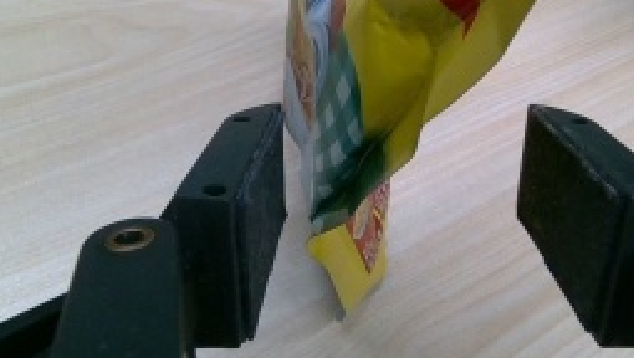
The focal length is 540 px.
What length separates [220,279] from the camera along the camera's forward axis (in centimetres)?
8.2

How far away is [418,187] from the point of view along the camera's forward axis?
199mm

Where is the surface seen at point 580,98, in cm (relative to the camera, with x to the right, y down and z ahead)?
(12.0, -3.7, 23.5)

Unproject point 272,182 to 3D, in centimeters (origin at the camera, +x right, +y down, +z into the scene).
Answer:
(-0.8, 0.1, 9.9)

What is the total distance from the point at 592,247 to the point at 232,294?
5.4 centimetres

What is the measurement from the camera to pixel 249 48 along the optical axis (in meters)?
0.230

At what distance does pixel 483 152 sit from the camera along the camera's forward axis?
0.693 ft

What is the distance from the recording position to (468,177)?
0.204 meters

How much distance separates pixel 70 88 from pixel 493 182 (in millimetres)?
163

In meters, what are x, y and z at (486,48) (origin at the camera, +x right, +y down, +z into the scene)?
(0.024, -0.019, 0.075)

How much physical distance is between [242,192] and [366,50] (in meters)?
0.028

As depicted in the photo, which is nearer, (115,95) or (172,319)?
(172,319)

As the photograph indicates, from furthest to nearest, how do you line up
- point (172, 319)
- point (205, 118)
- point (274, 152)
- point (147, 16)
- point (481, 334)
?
point (147, 16)
point (205, 118)
point (481, 334)
point (274, 152)
point (172, 319)

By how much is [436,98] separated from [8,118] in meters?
0.171

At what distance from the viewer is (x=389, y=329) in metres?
0.169

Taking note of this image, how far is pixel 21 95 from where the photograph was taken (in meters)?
0.203

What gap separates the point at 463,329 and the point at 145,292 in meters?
0.129

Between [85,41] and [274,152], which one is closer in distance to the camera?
[274,152]

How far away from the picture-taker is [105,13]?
232mm

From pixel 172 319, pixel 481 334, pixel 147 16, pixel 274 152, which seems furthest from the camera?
pixel 147 16

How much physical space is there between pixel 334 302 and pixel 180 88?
0.337ft

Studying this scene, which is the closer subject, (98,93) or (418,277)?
(418,277)

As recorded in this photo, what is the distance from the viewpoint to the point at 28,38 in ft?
0.721
